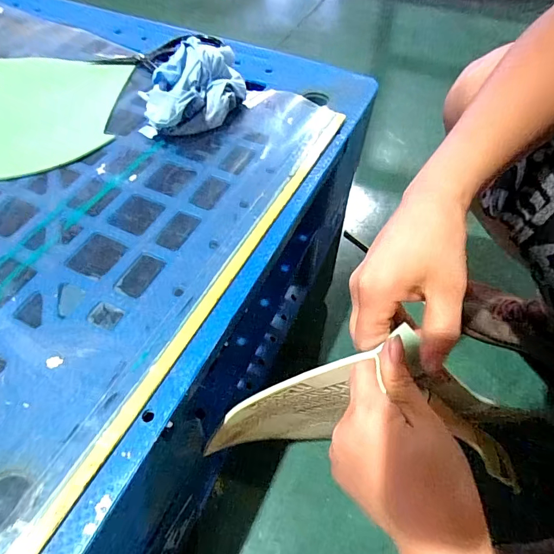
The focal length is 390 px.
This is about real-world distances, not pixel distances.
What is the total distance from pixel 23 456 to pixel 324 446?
0.39m

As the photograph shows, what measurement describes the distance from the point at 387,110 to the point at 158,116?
753 mm

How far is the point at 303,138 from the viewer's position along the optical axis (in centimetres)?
45.0

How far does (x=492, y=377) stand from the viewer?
60.0cm

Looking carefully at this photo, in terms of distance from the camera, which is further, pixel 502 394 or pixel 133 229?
pixel 502 394

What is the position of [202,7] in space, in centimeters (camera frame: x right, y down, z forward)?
(-23.9, -86.7, 126.9)

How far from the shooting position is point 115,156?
0.44 metres

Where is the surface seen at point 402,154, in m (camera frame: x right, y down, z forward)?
(0.289, -0.281, 0.915)

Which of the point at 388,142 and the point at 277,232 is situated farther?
the point at 388,142

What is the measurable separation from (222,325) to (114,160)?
243 mm

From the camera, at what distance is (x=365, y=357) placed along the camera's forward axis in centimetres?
26.2

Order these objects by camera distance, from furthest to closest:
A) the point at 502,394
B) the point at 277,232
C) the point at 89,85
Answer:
the point at 502,394 > the point at 89,85 > the point at 277,232

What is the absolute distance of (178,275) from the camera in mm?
349

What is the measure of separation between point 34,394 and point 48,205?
199 mm

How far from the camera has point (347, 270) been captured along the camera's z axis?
71.9cm

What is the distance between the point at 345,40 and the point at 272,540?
1336 millimetres

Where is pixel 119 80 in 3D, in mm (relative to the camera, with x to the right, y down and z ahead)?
(-214, -266, 533)

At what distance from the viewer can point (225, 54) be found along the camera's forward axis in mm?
461

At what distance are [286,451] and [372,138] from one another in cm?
71.5

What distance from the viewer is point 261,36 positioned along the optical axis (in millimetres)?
1283

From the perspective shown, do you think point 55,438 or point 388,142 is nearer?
point 55,438

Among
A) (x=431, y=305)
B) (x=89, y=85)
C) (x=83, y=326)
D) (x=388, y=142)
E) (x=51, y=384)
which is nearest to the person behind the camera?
(x=431, y=305)

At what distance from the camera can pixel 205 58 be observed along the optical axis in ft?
1.40
